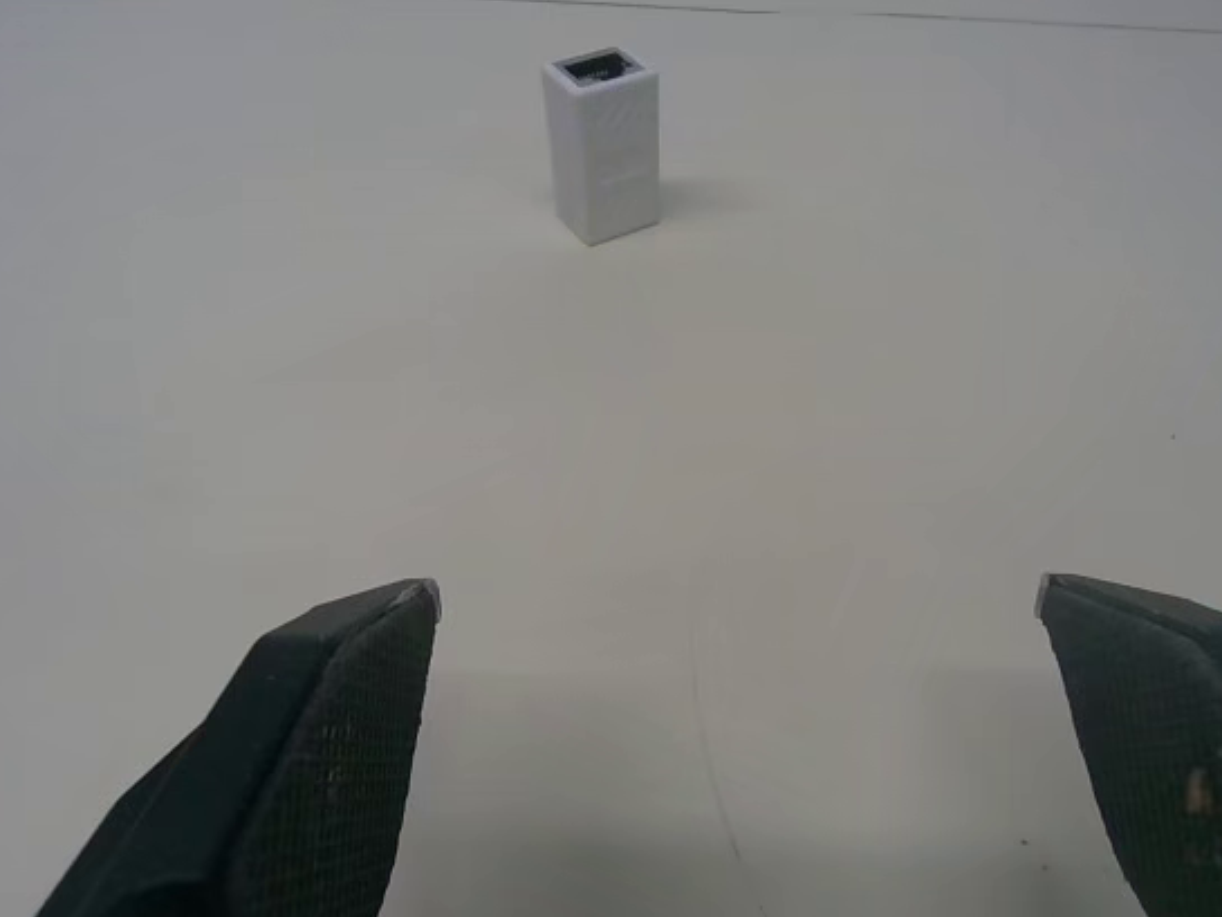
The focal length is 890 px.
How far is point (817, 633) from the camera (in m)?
0.136
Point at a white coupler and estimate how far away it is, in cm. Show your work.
Location: (604, 142)
Endpoints: (600, 50), (603, 241)
Span in pixels = √((603 - 600)² + (241 - 50)²) = 191 px
Real span ≈ 4.0 cm
Depth = focal length × real span / span in pixels = 890 × 4.0 / 191 = 18.6 cm
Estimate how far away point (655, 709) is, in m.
0.127
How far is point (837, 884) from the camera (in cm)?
11.1
